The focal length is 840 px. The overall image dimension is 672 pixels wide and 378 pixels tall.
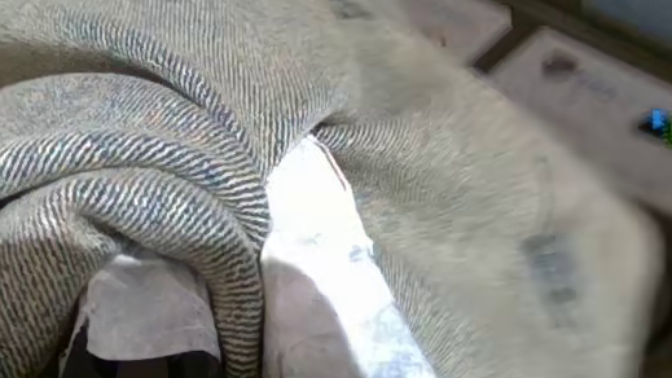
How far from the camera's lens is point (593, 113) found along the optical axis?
0.595 metres

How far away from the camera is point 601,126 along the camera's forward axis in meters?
0.607

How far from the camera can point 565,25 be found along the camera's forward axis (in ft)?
1.748

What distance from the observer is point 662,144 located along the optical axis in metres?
0.615
